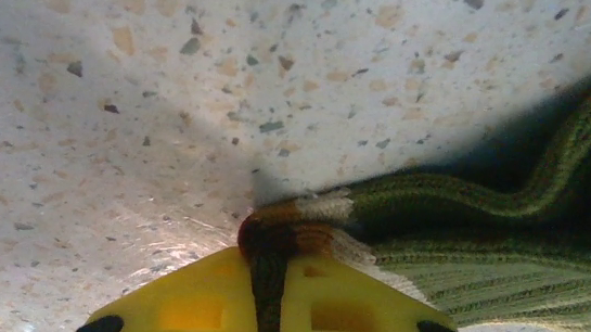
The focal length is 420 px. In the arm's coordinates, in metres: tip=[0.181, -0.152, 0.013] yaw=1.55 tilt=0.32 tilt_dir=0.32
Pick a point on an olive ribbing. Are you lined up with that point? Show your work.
Olive ribbing: at (479, 231)
Spot straight below the gripper: (265, 245)
Gap right in the image ≈ 0.043 m
Gap up in the image ≈ 0.012 m
Image right, in the arm's axes = (cos(yaw), sin(yaw)) = (cos(1.55), sin(1.55)) = (0.021, 1.000)
Image up, in the arm's axes = (-sin(yaw), cos(yaw)) = (-1.000, 0.021)
Move = gap right × image right + gap up × image up = 0.043 × (0.021, 1.000) + 0.012 × (-1.000, 0.021) = (-0.011, 0.043) m
Goal = tip + move = (0.181, -0.152) + (-0.011, 0.043) = (0.170, -0.109) m
Length of the move = √((-0.011)² + 0.043²) = 0.044 m
Lined up (within 0.02 m)? 0.044 ≥ 0.02, so no
